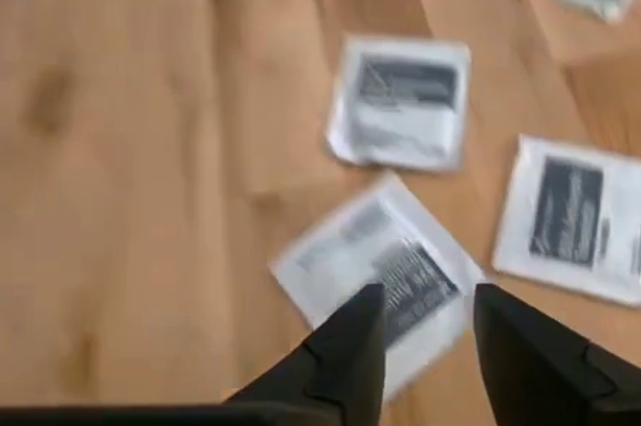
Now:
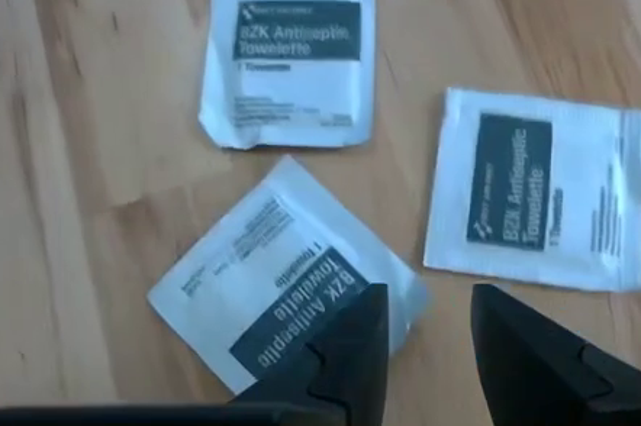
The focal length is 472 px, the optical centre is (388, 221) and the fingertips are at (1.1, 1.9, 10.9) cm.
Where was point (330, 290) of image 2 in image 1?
[416, 278]
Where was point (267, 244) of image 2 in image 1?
[368, 236]
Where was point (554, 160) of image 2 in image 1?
[604, 198]
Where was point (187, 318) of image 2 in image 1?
[300, 286]
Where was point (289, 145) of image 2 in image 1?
[393, 164]
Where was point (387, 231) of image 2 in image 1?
[465, 237]
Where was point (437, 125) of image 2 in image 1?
[510, 162]
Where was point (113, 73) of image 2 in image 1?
[263, 99]
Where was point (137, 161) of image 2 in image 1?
[273, 163]
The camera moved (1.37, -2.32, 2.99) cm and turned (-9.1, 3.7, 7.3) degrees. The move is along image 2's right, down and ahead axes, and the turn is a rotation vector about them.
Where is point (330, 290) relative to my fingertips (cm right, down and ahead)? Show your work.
Same point in image 1: (416, 278)
Lens distortion: small
Corrected for the turn = (416, 278) rotated by (9.1, -3.7, -7.3) degrees = (388, 201)
Parallax in y = 201 - 290 = -89 px
Pixels from centre = 201 - 221 = -20 px
Depth = (focal length × move down - pixels from centre × move ahead) / parallax = (472 × (-2.32) - (-20) × 2.99) / (-89) = (-1095.04 - (-59.8)) / (-89) = -1035.24 / (-89) = 11.6 cm
Right of the camera = (x - centre x) × depth / focal length = (330 - 388) × 11.6 / 472 = -1.4 cm
Down from the camera = (y - centre y) × depth / focal length = (290 - 221) × 11.6 / 472 = 1.7 cm
From the fingertips = (right, down, depth) - fingertips = (-1.4, 1.7, 11.6) - (1.1, 1.9, 10.9) = (-2.5, -0.2, 0.7) cm
Is that point where the fingertips would close? maybe
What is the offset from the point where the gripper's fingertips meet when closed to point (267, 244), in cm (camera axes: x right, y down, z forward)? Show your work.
Same point in image 1: (368, 236)
Lens distortion: small
Corrected for the turn = (368, 236) rotated by (9.1, -3.7, -7.3) degrees = (334, 165)
Parallax in y = 165 - 244 = -79 px
Pixels from centre = 165 - 221 = -56 px
Depth = (focal length × move down - pixels from centre × move ahead) / parallax = (472 × (-2.32) - (-56) × 2.99) / (-79) = (-1095.04 - (-167.44)) / (-79) = -927.6 / (-79) = 11.7 cm
Right of the camera = (x - centre x) × depth / focal length = (267 - 388) × 11.7 / 472 = -3.0 cm
Down from the camera = (y - centre y) × depth / focal length = (244 - 221) × 11.7 / 472 = 0.6 cm
From the fingertips = (right, down, depth) - fingertips = (-3.0, 0.6, 11.7) - (1.1, 1.9, 10.9) = (-4.1, -1.3, 0.8) cm
Is that point where the fingertips would close? maybe
